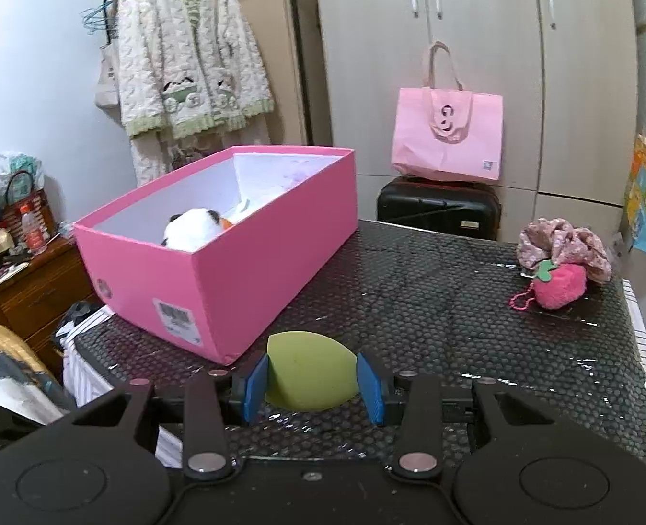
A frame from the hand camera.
Distance, the spot at pixel [390, 404] to the spot at pixel [195, 29] in meters?
approx. 1.278 meters
Distance, the spot at pixel [604, 169] to the spot at pixel [568, 57] in meters?
approx. 0.376 meters
Distance, the spot at pixel [221, 291] to the spot at pixel [190, 370] in meters?
approx. 0.083 meters
Guess how far the spot at pixel [390, 404] is from the lens. Give it in meters.
approx. 0.095 meters
At what distance from the camera does the spot at pixel [568, 57] appear in meters?
approx. 0.753 meters
Tell me the distance from the viewpoint to the spot at pixel [221, 291]. Give it in meters.
approx. 0.257 meters
Who is nearer to the camera, the spot at pixel [195, 29] or the spot at pixel [190, 370]?
the spot at pixel [190, 370]
How far from the camera would you say the spot at pixel [604, 169] is in meters?
approx. 0.865 meters
